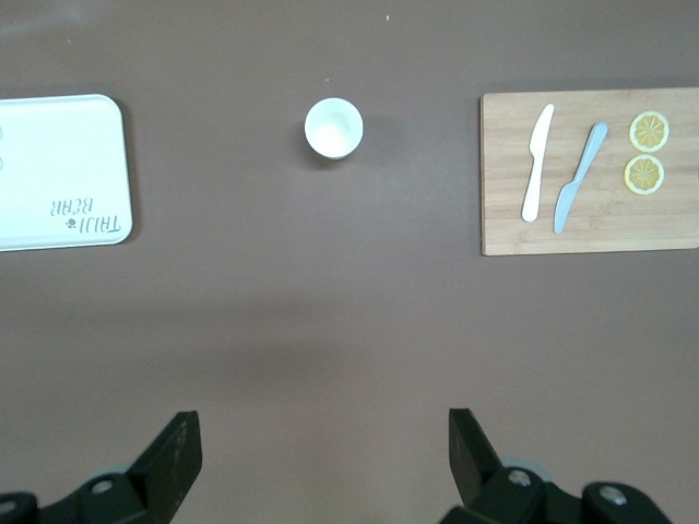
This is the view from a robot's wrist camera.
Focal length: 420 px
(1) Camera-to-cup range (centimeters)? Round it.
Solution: The depth is 56 centimeters.
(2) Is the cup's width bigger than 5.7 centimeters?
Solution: Yes.
